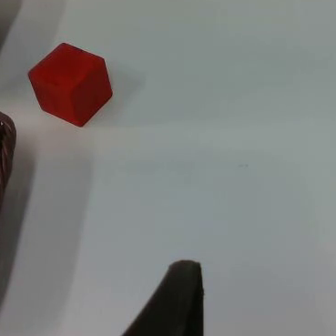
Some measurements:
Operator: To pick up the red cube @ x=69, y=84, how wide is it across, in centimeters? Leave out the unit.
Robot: 7.5
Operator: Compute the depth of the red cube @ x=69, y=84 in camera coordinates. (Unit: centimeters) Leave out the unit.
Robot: 49.4
